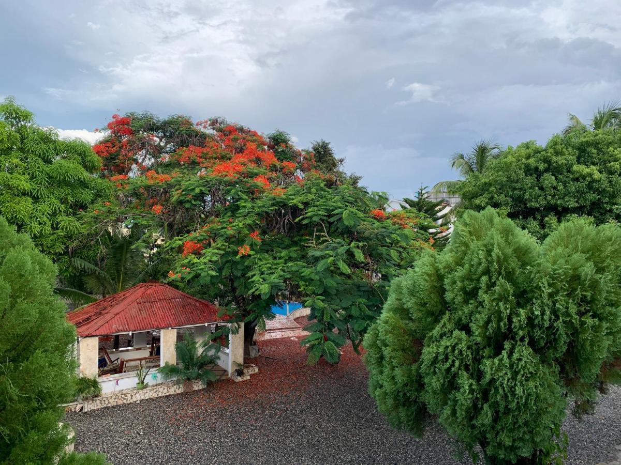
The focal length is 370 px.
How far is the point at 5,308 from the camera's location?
2211 millimetres

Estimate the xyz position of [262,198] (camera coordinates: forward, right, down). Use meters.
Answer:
(7.95, -1.03, -0.73)

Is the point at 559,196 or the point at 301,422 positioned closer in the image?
the point at 301,422

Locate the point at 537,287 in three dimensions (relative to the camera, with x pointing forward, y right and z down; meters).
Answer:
(3.84, 2.36, 0.57)

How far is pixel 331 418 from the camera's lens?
8.03m

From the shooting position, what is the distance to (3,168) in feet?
30.8

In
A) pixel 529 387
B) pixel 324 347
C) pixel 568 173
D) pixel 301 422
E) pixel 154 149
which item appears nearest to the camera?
pixel 529 387

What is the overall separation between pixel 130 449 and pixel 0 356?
5702mm

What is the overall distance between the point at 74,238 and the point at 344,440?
28.2 ft

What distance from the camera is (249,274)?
660 cm

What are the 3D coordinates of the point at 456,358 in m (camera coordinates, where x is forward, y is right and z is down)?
(3.84, 1.51, 1.31)

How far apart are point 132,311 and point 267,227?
424 cm

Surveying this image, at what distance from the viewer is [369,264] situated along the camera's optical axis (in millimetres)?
7336

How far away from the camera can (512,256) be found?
155 inches

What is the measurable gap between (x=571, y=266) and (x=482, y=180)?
9.66 metres

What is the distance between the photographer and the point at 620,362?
4.30m

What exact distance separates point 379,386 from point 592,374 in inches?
90.7

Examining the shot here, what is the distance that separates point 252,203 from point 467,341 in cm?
520

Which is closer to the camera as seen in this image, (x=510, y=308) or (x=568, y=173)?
(x=510, y=308)

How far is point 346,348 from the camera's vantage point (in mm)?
13711

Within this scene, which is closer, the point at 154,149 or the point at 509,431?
the point at 509,431

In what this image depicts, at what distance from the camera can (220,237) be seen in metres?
7.29

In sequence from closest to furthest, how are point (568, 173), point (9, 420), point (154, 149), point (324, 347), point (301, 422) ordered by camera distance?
point (9, 420), point (324, 347), point (301, 422), point (568, 173), point (154, 149)
